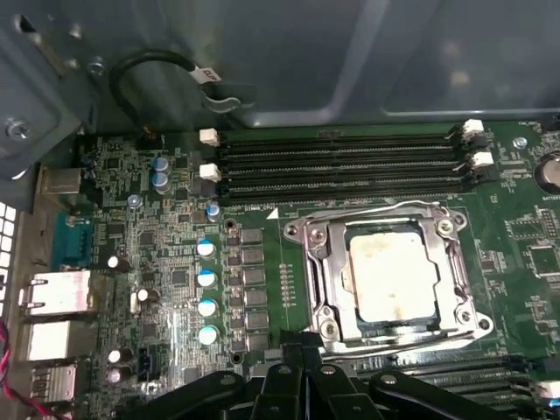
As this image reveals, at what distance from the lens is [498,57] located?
0.166 m

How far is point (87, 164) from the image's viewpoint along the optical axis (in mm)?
186

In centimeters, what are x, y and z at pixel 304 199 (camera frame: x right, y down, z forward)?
(1.4, -0.8, 19.2)

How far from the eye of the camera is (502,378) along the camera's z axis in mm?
169

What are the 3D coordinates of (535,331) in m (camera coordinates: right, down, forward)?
(0.135, 0.061, 0.180)

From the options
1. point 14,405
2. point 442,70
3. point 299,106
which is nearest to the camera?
point 14,405

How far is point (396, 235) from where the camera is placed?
0.595 feet

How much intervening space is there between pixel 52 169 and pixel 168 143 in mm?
60

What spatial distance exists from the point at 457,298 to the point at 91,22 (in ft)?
0.673

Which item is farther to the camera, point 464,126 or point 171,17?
point 464,126

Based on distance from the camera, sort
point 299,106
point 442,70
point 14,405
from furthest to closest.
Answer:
point 299,106 → point 442,70 → point 14,405

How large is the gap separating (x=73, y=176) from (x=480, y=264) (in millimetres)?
214

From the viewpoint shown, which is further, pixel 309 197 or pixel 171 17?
pixel 309 197

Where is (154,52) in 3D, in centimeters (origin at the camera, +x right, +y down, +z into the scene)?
(-5.2, -6.8, 14.3)

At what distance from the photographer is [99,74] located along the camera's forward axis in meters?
0.150

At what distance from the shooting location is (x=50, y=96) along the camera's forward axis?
125 mm

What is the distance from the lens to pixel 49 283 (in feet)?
0.466

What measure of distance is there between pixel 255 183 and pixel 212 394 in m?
0.115

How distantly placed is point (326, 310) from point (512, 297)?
0.103m

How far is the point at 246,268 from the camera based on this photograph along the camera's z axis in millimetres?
177

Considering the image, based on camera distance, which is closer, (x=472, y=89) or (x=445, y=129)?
(x=472, y=89)

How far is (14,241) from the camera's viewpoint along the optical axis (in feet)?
0.455
